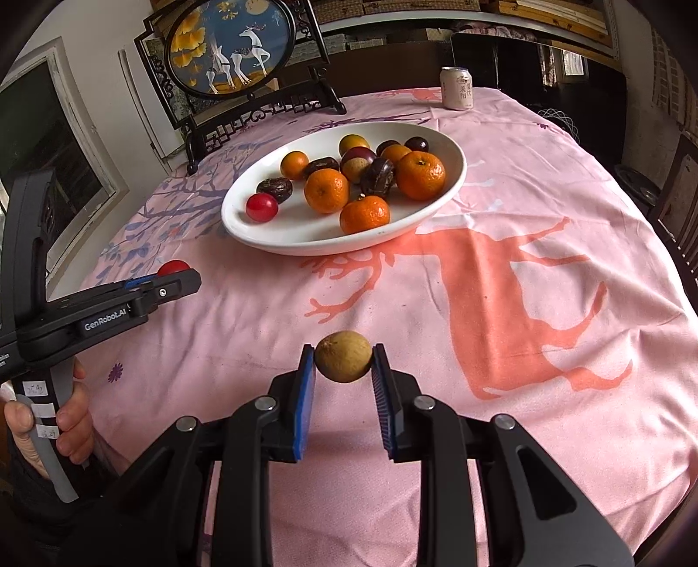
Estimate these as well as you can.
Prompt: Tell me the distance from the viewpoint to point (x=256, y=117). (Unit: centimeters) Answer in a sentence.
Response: Measured from the camera, point (x=256, y=117) is 53.5 centimeters away.

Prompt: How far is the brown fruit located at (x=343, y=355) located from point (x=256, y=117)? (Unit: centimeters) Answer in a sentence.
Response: The straight-line distance between the brown fruit located at (x=343, y=355) and point (x=256, y=117) is 64.7 centimeters.

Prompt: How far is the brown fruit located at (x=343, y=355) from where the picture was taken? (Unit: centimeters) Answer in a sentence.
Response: Relative to the camera, the brown fruit located at (x=343, y=355) sits at a depth of 10.7 centimeters.

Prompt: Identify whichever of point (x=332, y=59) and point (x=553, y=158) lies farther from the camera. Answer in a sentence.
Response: Of point (x=332, y=59) and point (x=553, y=158), the more remote from the camera is point (x=332, y=59).

